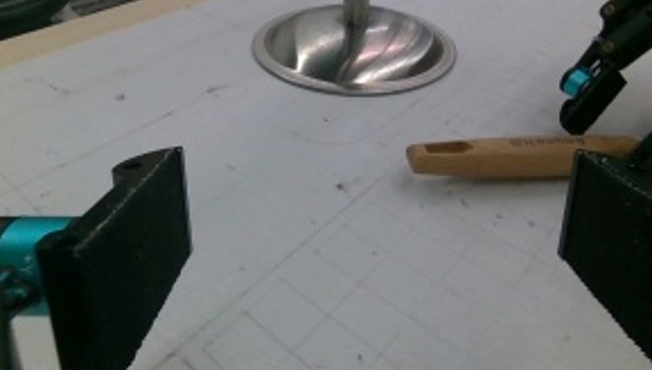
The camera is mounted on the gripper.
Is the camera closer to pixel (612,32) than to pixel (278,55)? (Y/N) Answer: Y.
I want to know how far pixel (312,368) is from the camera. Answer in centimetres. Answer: 17.4 centimeters.
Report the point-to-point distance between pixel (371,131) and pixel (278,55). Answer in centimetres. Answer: 10.2 centimeters.
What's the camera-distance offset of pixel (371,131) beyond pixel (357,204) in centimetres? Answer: 4.5 centimeters.
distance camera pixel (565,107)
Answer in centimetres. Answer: 26.7 centimeters.
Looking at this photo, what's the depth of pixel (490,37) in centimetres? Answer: 38.0 centimeters.
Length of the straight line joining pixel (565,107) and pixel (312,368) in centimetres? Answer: 19.7 centimeters.
